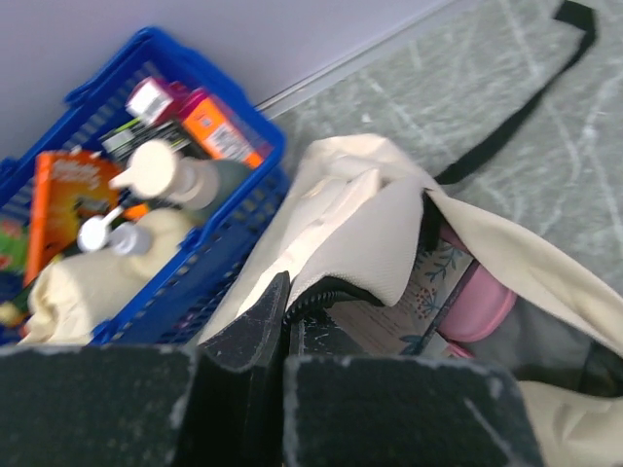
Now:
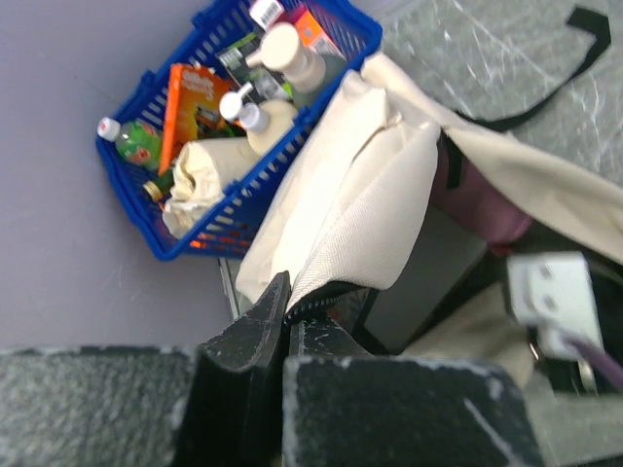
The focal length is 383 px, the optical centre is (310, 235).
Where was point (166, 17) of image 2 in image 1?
[34, 93]
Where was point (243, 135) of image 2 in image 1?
hidden
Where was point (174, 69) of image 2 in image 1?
[41, 159]
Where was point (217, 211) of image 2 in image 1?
hidden
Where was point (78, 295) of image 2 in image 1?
out of view
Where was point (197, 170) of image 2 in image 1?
[60, 302]
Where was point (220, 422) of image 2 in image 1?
on the gripper
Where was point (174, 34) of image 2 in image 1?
[47, 110]
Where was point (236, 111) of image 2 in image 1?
[100, 241]
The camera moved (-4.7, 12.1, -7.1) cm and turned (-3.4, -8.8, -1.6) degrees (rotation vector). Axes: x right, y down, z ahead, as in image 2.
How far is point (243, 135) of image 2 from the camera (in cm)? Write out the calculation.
Same point in image 1: hidden, so can't triangulate
Depth ≈ 61.0 cm
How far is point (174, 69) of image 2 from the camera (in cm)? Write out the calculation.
Same point in image 1: (41, 159)
Lens distortion: small
Without the rotation = (41, 159) rotated by (3.4, 8.8, 1.6) degrees = (120, 137)
Shift in y = 137 - 69 = 68 px
Pixels from centre = 137 - 235 = -98 px
Depth = (focal length · move down - pixels from centre · move ahead) / shift = (383 · 12.1 - (-98) · (-7.1)) / 68 = (4634.3 - 695.8) / 68 = 3938.5 / 68 = 57.9 cm
